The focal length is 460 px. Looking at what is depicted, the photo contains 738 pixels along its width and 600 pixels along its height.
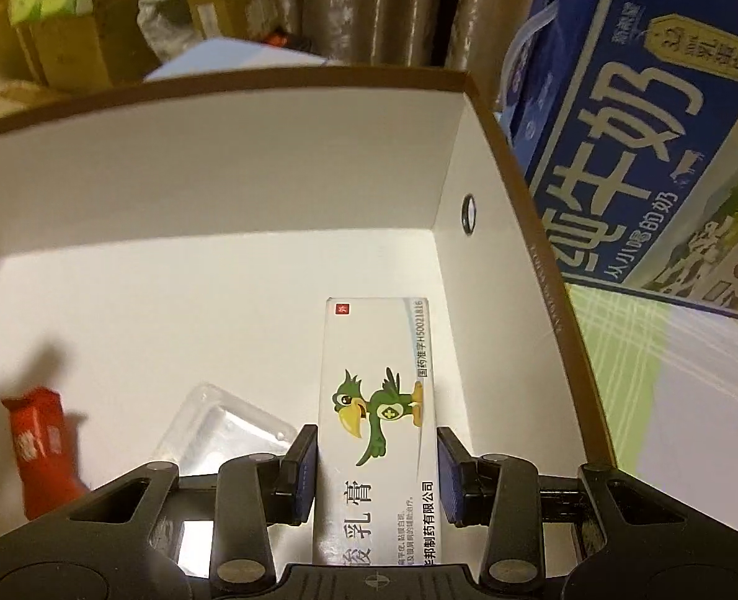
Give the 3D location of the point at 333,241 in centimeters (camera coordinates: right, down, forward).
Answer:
(-2.2, -3.7, 29.0)

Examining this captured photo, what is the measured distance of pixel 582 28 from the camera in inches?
6.02

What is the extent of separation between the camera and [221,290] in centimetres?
26.6

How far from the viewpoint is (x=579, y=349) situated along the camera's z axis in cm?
12.8

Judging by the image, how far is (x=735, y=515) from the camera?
19.8 cm

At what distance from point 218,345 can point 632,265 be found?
0.255 m

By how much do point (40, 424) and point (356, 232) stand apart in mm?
217

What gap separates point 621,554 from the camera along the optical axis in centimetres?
5.3

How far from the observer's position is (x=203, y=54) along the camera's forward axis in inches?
17.19

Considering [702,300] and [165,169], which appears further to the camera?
[702,300]

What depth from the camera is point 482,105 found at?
0.642 feet

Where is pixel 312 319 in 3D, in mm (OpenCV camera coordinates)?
(-32, 11, 259)

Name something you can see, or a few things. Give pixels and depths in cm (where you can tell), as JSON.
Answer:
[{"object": "red packet", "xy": [43, 456], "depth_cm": 17.7}, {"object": "clear plastic case", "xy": [229, 437]}, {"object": "white ointment carton", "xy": [375, 431], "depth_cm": 13.1}, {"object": "large blue milk carton case", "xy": [688, 102], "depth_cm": 16.2}]

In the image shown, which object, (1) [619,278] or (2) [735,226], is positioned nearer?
(2) [735,226]

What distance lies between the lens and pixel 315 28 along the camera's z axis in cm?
142.4

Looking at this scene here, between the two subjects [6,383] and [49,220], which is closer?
[6,383]

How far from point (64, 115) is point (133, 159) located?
1.92 inches

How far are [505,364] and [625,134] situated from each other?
0.125m
